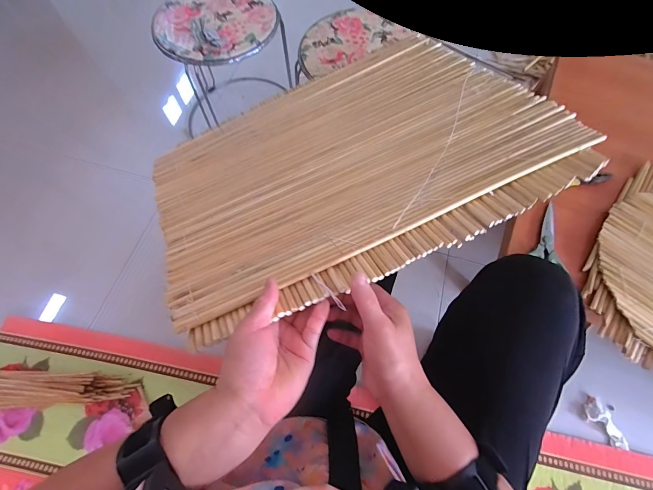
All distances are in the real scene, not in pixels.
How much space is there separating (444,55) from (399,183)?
326mm

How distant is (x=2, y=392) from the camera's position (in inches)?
26.38

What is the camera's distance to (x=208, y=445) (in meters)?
0.24

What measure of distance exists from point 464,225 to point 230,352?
268 millimetres

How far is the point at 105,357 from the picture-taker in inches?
29.38

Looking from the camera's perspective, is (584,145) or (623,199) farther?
(623,199)

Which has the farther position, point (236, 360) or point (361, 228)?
point (361, 228)

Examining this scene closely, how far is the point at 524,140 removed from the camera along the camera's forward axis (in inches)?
15.72

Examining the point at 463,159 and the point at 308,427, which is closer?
the point at 308,427

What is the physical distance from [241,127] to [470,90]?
394 mm

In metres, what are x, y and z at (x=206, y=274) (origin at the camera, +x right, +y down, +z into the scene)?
(-0.132, 0.033, 0.343)

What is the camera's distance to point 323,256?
0.33 meters

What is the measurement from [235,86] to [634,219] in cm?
108.8

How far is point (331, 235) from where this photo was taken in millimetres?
353

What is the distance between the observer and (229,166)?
50.0 cm

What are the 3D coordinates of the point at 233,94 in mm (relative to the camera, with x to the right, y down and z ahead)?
(-307, -498, 1034)

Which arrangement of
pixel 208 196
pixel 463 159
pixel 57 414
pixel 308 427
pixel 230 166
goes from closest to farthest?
pixel 308 427 < pixel 463 159 < pixel 208 196 < pixel 230 166 < pixel 57 414

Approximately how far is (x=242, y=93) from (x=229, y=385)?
1.00 metres

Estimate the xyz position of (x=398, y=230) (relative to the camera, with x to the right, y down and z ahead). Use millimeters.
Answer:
(78, -16, 343)

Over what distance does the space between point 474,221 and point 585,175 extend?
14.7cm

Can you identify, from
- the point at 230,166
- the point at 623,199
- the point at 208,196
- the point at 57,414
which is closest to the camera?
the point at 208,196

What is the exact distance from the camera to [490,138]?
0.41m

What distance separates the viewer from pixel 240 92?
1.03 metres
